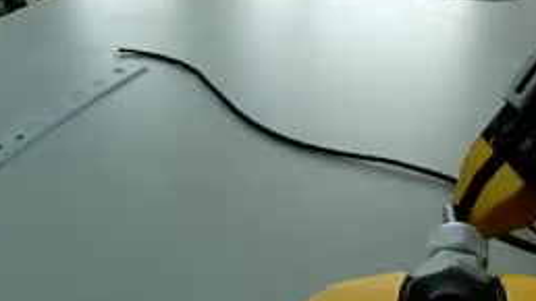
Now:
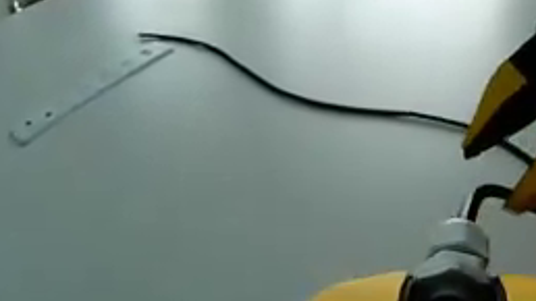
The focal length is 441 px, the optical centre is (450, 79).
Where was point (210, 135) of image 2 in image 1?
[186, 160]
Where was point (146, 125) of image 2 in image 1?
[118, 149]
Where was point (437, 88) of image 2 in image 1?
[417, 108]
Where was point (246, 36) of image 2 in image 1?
[215, 54]
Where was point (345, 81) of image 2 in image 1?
[323, 102]
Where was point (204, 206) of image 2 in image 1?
[183, 237]
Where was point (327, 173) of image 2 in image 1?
[309, 200]
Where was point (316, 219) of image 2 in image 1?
[302, 249]
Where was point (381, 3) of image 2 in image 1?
[354, 19]
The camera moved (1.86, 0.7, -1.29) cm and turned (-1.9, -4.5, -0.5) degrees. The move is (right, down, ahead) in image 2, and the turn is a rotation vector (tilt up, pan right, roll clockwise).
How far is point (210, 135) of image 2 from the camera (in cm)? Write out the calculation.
In image 1: (186, 160)
Lens distortion: too large to triangulate
Depth by eye: about 42.0 cm
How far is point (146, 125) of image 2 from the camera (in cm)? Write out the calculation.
In image 1: (118, 149)
Lens distortion: too large to triangulate
Depth by eye: about 41.4 cm
